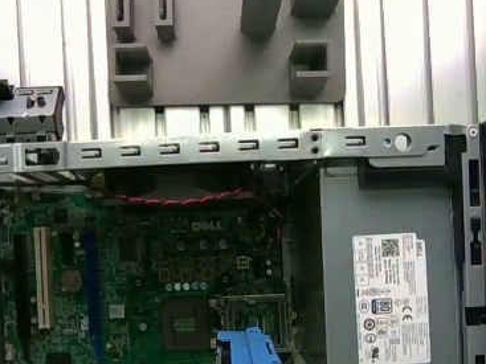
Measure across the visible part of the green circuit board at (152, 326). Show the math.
Actual size: about 24.3 cm
Edges: (4, 326), (288, 326)
Size in pixels = 288 - 4 = 284 px
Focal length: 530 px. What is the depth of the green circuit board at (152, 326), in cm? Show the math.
Distance = focal length * actual size / size in pixels = 530 * 24.3 / 284 = 45.3 cm
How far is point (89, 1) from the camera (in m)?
0.465
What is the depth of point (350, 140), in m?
0.292
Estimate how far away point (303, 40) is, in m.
0.418
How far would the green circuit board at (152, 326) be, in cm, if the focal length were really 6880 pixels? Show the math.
Distance = focal length * actual size / size in pixels = 6880 * 24.3 / 284 = 588.7 cm
